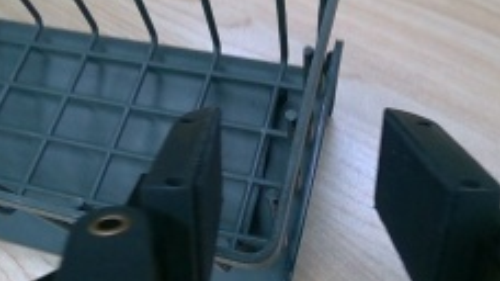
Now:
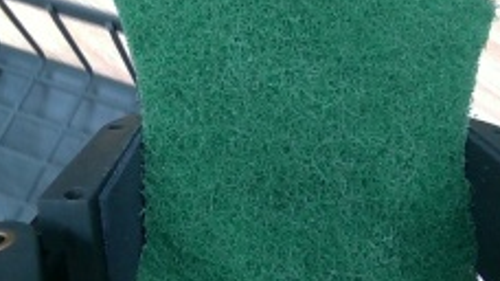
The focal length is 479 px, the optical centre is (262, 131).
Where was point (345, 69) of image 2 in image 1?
out of view
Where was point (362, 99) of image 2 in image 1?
out of view
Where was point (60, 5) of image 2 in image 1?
out of view
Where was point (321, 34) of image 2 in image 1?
out of view
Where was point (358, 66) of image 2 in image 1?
out of view
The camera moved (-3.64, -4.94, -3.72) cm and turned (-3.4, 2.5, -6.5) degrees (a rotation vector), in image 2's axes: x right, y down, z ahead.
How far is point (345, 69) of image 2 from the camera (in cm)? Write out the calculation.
In image 1: out of view, so can't triangulate
Depth by eye ≈ 8.1 cm
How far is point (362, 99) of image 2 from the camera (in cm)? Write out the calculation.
In image 1: out of view, so can't triangulate
Depth by eye ≈ 8.0 cm
